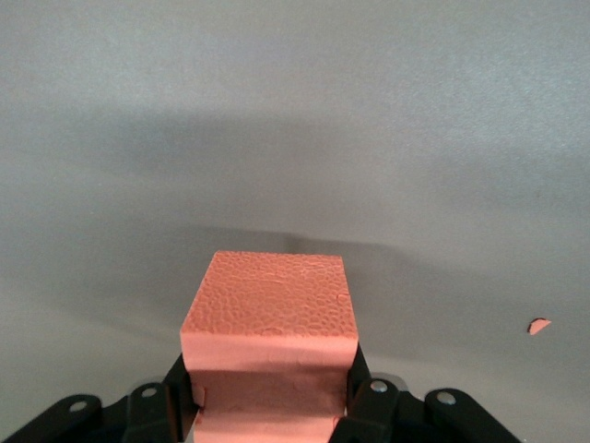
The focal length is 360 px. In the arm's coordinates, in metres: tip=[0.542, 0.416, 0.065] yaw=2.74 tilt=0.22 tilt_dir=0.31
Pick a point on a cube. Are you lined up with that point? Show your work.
Cube: pixel (267, 346)
Going straight down, the gripper lands at: (273, 352)
Error right in the image ≈ 0.006 m
Error up in the image ≈ 0.027 m
Image right, in the arm's axes = (cos(yaw), sin(yaw)) = (cos(2.74), sin(2.74)) = (-0.920, 0.391)
Image up, in the arm's axes = (-sin(yaw), cos(yaw)) = (-0.391, -0.920)
Move = error right * image right + error up * image up = 0.006 * (-0.920, 0.391) + 0.027 * (-0.391, -0.920) = (-0.016, -0.022) m
New position = tip + move = (0.542, 0.416) + (-0.016, -0.022) = (0.526, 0.394) m
Length of the move = sqrt((-0.016)^2 + (-0.022)^2) = 0.027 m
Lined up (within 0.02 m)? 0.027 >= 0.02, so no
